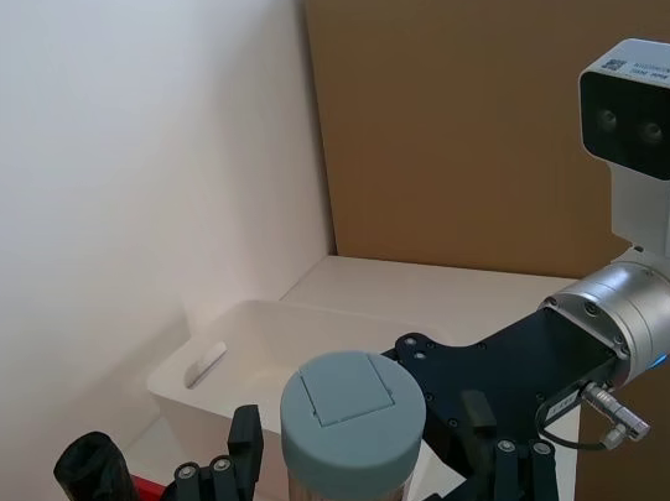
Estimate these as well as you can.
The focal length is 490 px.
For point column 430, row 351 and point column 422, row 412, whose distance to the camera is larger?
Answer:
Point column 430, row 351 sits farther back.
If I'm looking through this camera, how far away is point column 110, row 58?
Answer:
It's roughly 53.5 centimetres from the lens.
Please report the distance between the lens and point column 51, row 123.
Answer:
48.4 centimetres or so.
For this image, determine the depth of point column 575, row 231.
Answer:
Its depth is about 77.4 centimetres.
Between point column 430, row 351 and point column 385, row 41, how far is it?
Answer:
Somewhere around 66.9 centimetres.
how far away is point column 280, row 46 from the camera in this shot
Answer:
Close to 81.1 centimetres.
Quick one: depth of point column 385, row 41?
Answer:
Point column 385, row 41 sits about 78.0 centimetres away.
